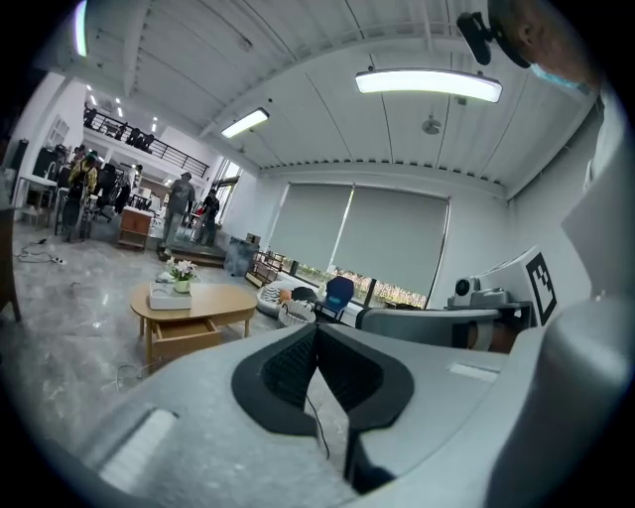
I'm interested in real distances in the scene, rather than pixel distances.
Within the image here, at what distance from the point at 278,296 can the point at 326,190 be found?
234.3cm

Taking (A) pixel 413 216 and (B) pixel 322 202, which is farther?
(B) pixel 322 202

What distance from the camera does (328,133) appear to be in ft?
6.57

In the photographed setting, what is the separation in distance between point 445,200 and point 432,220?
45.6cm

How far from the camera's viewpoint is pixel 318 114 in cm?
165.9

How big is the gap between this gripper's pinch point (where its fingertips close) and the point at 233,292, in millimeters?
1466

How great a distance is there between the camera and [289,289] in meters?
2.48

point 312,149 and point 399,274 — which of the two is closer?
point 399,274

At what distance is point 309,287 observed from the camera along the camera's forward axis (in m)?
2.85

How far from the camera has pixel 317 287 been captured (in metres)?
2.92

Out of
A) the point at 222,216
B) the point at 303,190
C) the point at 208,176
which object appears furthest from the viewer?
the point at 208,176

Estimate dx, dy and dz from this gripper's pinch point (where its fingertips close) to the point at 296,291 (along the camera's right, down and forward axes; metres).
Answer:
(-0.347, 0.640, 2.340)

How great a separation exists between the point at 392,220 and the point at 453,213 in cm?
102.4

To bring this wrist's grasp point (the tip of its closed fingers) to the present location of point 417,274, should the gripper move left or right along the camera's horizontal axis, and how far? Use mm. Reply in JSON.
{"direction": "right", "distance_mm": 1576}

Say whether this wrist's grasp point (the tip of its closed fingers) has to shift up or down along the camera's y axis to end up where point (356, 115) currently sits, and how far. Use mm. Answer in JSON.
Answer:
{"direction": "up", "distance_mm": 1801}

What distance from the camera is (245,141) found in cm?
267.5

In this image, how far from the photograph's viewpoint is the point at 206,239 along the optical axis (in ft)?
12.41

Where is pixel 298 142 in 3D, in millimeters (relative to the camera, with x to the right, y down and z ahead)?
(-337, -2011, 2417)

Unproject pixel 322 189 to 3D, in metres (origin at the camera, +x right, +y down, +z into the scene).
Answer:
(0.147, -1.347, 3.140)

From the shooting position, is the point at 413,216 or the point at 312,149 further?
the point at 312,149

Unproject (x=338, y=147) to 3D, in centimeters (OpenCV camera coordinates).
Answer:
(39.1, -178.5, 227.3)

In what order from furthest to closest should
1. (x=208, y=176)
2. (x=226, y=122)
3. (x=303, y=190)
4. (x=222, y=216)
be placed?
(x=208, y=176) → (x=222, y=216) → (x=303, y=190) → (x=226, y=122)

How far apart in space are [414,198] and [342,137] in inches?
61.89

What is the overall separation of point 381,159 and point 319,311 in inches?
108.18

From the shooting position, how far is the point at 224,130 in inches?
74.18

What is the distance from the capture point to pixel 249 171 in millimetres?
3697

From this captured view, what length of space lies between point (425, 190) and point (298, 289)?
2.73m
